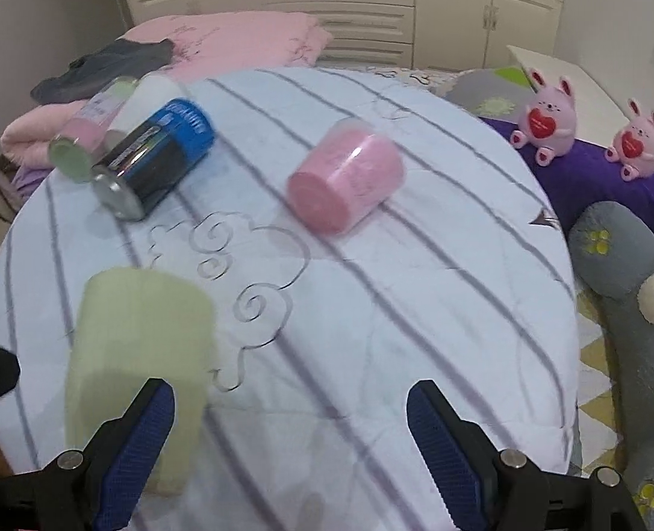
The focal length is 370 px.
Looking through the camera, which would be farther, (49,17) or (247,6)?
(49,17)

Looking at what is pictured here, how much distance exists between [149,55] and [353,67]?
892 millimetres

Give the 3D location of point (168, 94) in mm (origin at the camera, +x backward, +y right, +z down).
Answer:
(-334, -160, -182)

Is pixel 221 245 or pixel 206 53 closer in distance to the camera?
pixel 221 245

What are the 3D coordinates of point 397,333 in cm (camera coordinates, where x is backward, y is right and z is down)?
(-21.8, 4.3, 4.0)

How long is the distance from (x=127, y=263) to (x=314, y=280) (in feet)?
0.482

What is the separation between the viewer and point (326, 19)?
5.372 feet

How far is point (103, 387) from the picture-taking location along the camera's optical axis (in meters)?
0.142

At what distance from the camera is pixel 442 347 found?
0.210 m

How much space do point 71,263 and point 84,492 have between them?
0.878 ft

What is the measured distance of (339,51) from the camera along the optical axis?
177.8cm

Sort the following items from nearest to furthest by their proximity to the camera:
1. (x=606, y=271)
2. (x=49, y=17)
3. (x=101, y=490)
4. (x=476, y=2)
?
(x=101, y=490)
(x=606, y=271)
(x=476, y=2)
(x=49, y=17)

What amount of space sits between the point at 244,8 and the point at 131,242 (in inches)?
76.29

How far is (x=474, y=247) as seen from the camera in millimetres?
258

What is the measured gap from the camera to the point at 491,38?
154.5 centimetres

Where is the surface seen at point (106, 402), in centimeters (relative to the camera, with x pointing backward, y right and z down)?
(-14.0, -10.0, 6.2)

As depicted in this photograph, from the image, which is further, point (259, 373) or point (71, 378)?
point (259, 373)

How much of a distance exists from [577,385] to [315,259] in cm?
21.4

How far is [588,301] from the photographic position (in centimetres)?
60.5

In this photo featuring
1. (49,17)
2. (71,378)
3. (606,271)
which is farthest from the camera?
(49,17)

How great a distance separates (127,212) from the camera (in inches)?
10.89

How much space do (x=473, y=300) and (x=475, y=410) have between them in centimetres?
7.4

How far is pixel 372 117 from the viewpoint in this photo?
373 mm
